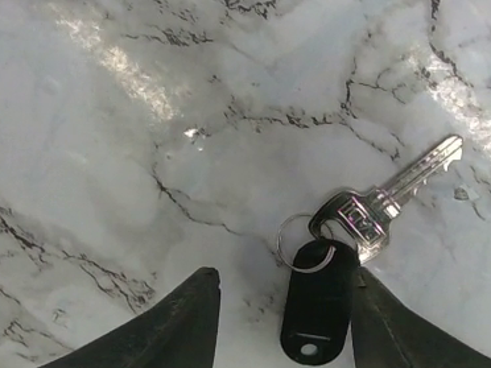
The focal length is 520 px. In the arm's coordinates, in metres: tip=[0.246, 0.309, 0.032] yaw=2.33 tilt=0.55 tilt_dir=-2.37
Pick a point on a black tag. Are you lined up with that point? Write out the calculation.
Black tag: at (318, 306)
Spot straight below the gripper: (284, 253)
Gap right in the picture ≈ 0.010 m
Gap up in the picture ≈ -0.018 m
Picture right, in the arm's axes = (cos(yaw), sin(yaw)) = (cos(2.33), sin(2.33)) = (-0.688, 0.725)
Picture up, in the arm's axes = (-sin(yaw), cos(yaw)) = (-0.725, -0.688)
Move = gap right * picture right + gap up * picture up = 0.010 * (-0.688, 0.725) + (-0.018) * (-0.725, -0.688) = (0.006, 0.020) m
Target = tip + move = (0.246, 0.309) + (0.006, 0.020) = (0.252, 0.329) m
Length of the move = sqrt(0.006^2 + 0.020^2) = 0.021 m
Lined up (within 0.02 m)? 0.021 >= 0.02, so no
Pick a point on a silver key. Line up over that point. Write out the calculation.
Silver key: at (366, 214)
Spot straight below the gripper: (284, 253)
Gap right in the picture ≈ 0.025 m
Gap up in the picture ≈ 0.013 m
Picture right, in the arm's axes = (cos(yaw), sin(yaw)) = (cos(2.33), sin(2.33)) = (-0.688, 0.725)
Picture up, in the arm's axes = (-sin(yaw), cos(yaw)) = (-0.725, -0.688)
Move = gap right * picture right + gap up * picture up = 0.025 * (-0.688, 0.725) + 0.013 * (-0.725, -0.688) = (-0.027, 0.009) m
Target = tip + move = (0.246, 0.309) + (-0.027, 0.009) = (0.219, 0.318) m
Length of the move = sqrt((-0.027)^2 + 0.009^2) = 0.028 m
Lined up to begin with (within 0.02 m)? 0.028 >= 0.02, so no
